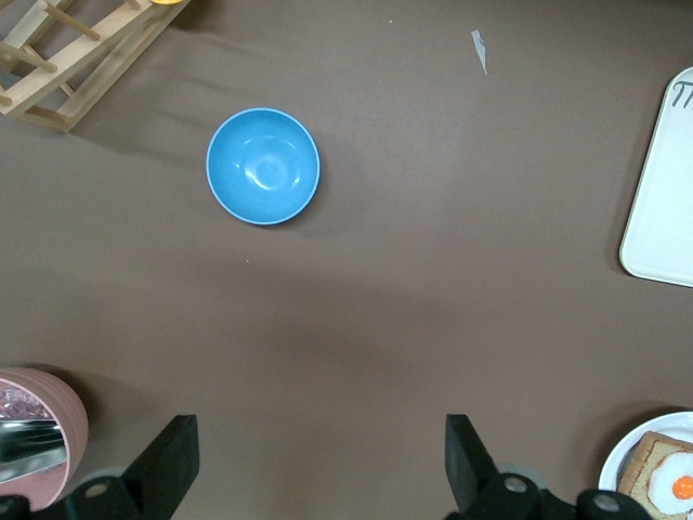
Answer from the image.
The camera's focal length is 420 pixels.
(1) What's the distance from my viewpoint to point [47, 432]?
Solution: 55.6 cm
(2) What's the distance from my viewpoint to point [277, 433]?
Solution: 59.7 cm
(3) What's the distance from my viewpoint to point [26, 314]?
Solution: 57.7 cm
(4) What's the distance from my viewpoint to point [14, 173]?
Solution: 54.8 cm
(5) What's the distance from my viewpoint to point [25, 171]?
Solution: 54.8 cm
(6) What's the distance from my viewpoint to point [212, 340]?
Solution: 57.8 cm
